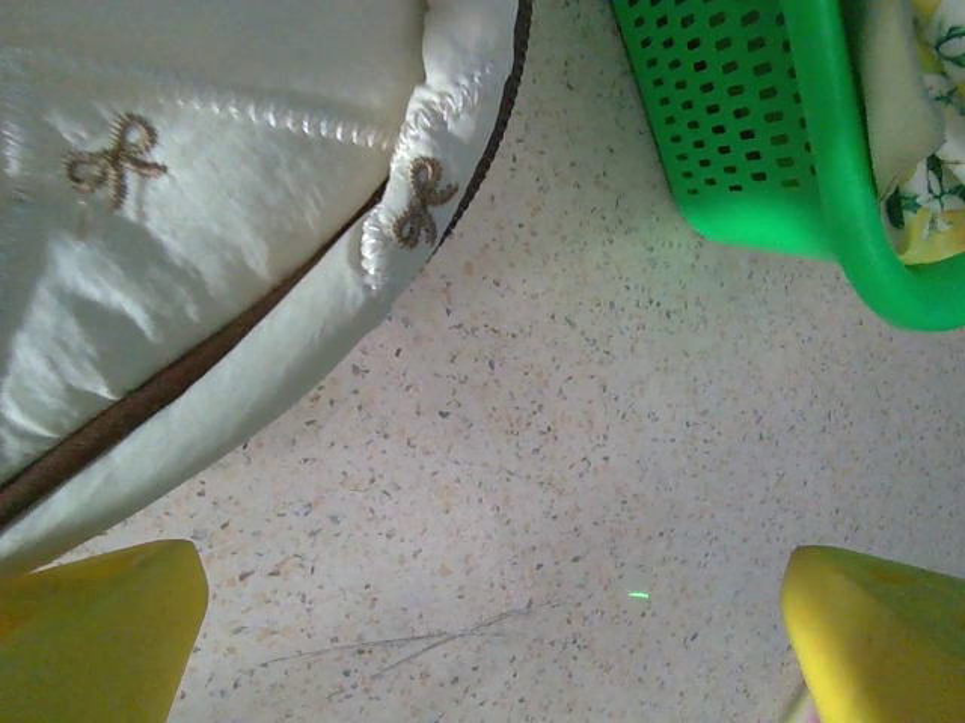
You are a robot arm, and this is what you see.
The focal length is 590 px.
From the point of view of a person staring straight into this camera, is the lemon-print cloth at column 926, row 207 toward their right or left?
left
Suppose the photo fades out column by column, beginning on the left. Is the lemon-print cloth at column 926, row 207 gone before the middle of the picture?
no
